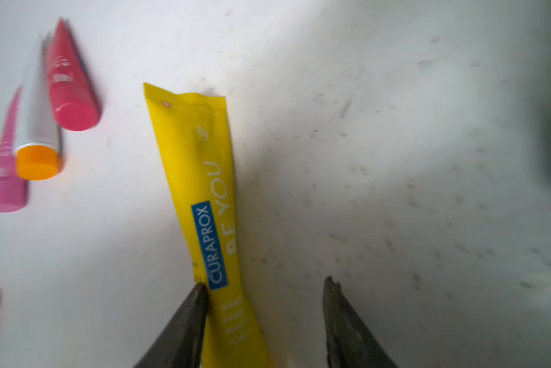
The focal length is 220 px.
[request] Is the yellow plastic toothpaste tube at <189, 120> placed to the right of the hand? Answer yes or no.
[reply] no
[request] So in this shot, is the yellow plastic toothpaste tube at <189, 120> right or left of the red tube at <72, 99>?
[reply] right
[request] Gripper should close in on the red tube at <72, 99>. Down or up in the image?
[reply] up
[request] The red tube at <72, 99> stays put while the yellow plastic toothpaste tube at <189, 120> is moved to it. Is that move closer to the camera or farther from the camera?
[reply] farther
